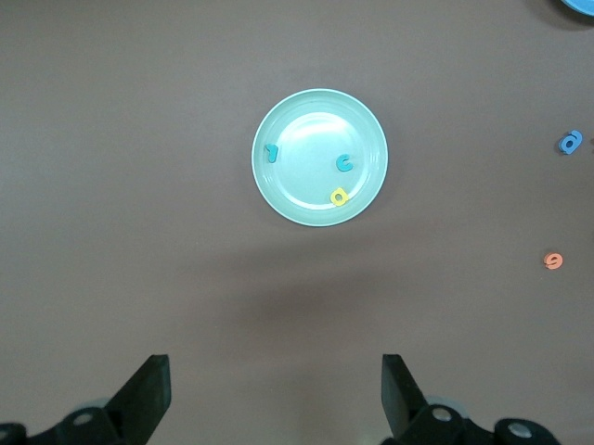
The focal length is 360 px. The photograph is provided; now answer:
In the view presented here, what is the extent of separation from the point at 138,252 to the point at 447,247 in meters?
0.492

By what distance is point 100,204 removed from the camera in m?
0.557

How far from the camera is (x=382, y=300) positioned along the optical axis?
585 mm

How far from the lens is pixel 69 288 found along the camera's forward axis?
58.0 centimetres

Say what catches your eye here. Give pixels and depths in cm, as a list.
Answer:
- green plate (306, 190): 54.8 cm

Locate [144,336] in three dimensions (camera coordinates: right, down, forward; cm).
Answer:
(-25.8, 18.2, 59.4)

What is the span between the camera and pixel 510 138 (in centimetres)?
54.2

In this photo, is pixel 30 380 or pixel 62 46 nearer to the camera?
pixel 62 46

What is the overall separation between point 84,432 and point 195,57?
53.0cm

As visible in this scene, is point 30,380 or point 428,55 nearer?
point 428,55

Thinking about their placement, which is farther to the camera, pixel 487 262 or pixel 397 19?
pixel 487 262

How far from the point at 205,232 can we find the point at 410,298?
346 mm

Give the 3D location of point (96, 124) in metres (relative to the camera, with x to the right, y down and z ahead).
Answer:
(-0.305, -0.153, 0.537)

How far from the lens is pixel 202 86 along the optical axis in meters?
0.528

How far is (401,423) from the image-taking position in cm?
12.2

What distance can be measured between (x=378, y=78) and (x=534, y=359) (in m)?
0.531

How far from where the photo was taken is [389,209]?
560mm

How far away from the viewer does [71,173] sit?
54.9cm
